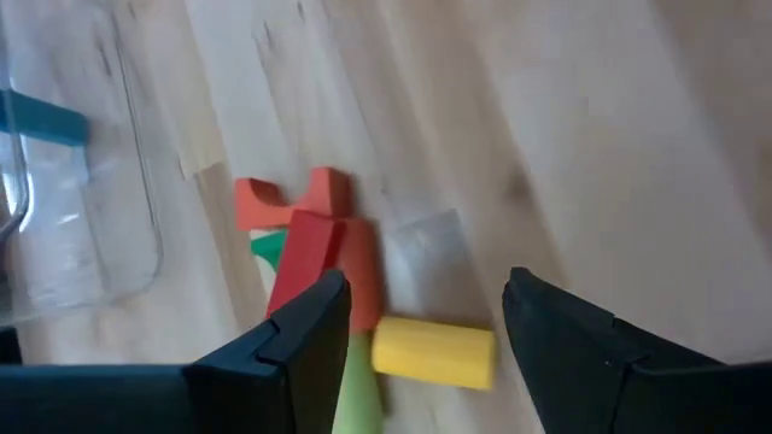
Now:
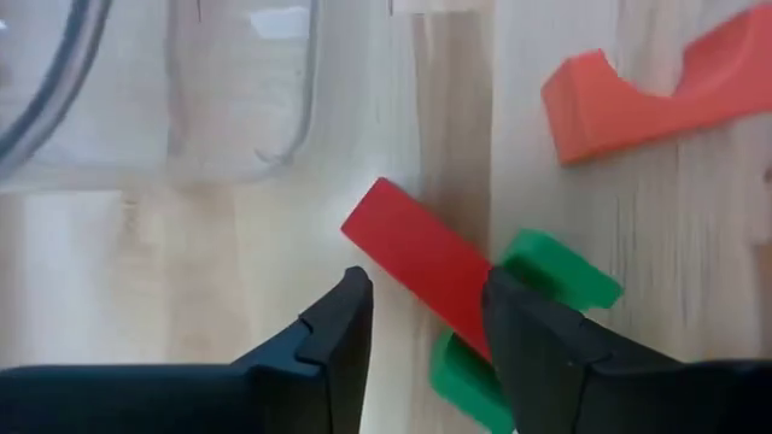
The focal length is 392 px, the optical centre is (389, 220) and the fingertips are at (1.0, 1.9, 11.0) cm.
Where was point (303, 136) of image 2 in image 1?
[162, 259]
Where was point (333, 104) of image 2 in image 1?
[171, 236]
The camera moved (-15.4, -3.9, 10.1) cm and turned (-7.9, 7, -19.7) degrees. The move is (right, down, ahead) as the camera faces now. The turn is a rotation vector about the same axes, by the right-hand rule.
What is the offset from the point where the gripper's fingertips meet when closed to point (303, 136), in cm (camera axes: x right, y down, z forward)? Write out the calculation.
In image 1: (162, 259)
Lens distortion: small
Corrected for the turn = (162, 259) rotated by (7.9, -7, 19.7) degrees = (101, 112)
Shift in x = 101 - 303 = -202 px
Pixels from centre = 101 - 389 = -288 px
Depth = (focal length × move right - pixels from centre × move ahead) / shift = (392 × (-15.4) - (-288) × 10.1) / (-202) = (-6036.8 - (-2908.8)) / (-202) = -3128 / (-202) = 15.5 cm
Right of the camera = (x - centre x) × depth / focal length = (303 - 389) × 15.5 / 392 = -3.4 cm
Down from the camera = (y - centre y) × depth / focal length = (136 - 220) × 15.5 / 392 = -3.3 cm
Offset = (right, down, depth) - fingertips = (-3.4, -3.3, 15.5) - (1.0, 1.9, 11.0) = (-4.4, -5.2, 4.5) cm
Would closing now pinch that exact spot? no
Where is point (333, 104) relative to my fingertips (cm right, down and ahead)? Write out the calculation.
In image 1: (171, 236)
Lens distortion: small
Corrected for the turn = (171, 236) rotated by (7.9, -7, 19.7) degrees = (118, 91)
Shift in x = 118 - 333 = -215 px
Pixels from centre = 118 - 389 = -271 px
Depth = (focal length × move right - pixels from centre × move ahead) / shift = (392 × (-15.4) - (-271) × 10.1) / (-215) = (-6036.8 - (-2737.1)) / (-215) = -3299.7 / (-215) = 15.3 cm
Right of the camera = (x - centre x) × depth / focal length = (333 - 389) × 15.3 / 392 = -2.2 cm
Down from the camera = (y - centre y) × depth / focal length = (104 - 220) × 15.3 / 392 = -4.5 cm
Offset = (right, down, depth) - fingertips = (-2.2, -4.5, 15.3) - (1.0, 1.9, 11.0) = (-3.2, -6.4, 4.3) cm
Would closing now pinch that exact spot? no
